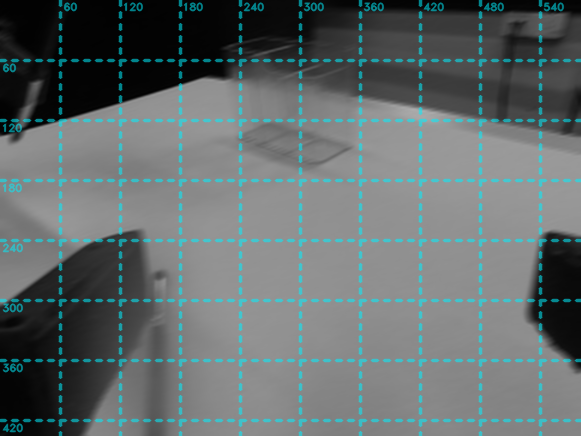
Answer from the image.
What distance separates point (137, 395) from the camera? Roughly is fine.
8 inches
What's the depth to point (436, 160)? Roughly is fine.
15 inches
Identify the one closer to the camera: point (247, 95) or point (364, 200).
Point (364, 200)
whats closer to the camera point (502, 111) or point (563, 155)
Point (563, 155)
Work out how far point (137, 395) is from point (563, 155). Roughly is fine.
16 inches
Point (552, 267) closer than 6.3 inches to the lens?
Yes
